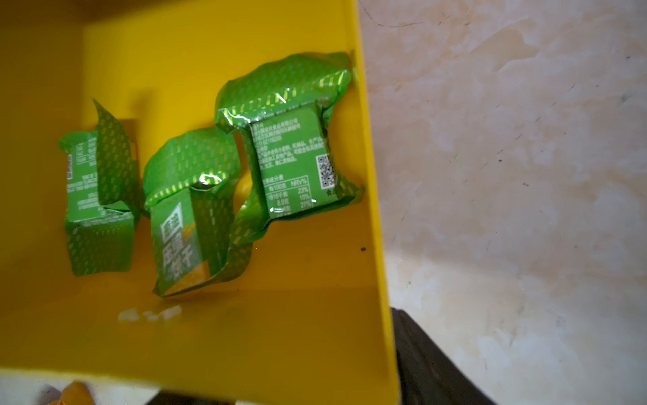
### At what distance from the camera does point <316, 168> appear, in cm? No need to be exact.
11cm

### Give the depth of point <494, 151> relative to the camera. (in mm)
169mm

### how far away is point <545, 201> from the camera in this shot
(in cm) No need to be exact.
16cm

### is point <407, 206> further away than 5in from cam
Yes

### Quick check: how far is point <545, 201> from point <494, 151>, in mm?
45mm

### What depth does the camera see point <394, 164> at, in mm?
184mm

